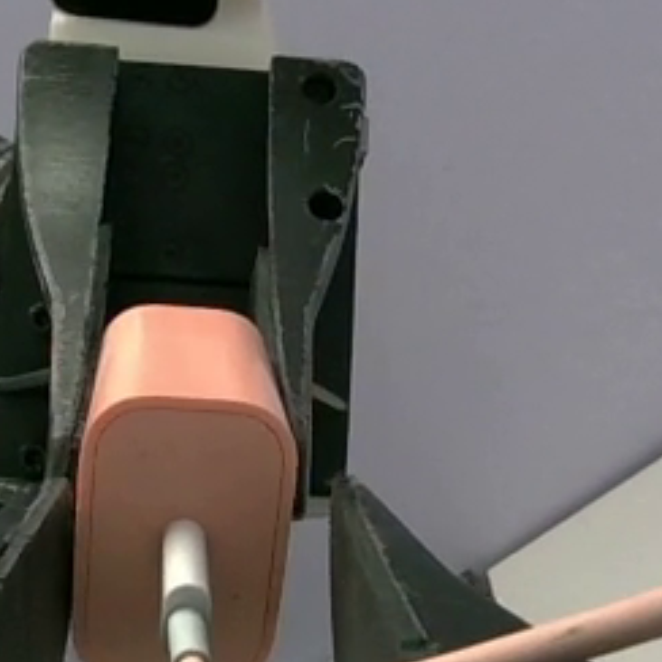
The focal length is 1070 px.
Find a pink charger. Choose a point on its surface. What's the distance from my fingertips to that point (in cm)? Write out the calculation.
Where the fingertips would meet: at (198, 506), depth ≈ 14.9 cm
Pink charger: at (188, 440), depth ≈ 13.7 cm
Ahead = object depth - fingertip depth = 13.7 - 14.9 = -1.2 cm
Right of the fingertips ≈ -0.1 cm
Down from the fingertips ≈ -1.0 cm
Total distance = √(ahead² + right² + down²) = √((-1.2)² + (-0.1)² + (-1.0)²) = 1.6 cm
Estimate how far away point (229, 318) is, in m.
0.164
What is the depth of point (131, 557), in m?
0.141
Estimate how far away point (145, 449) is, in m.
0.138
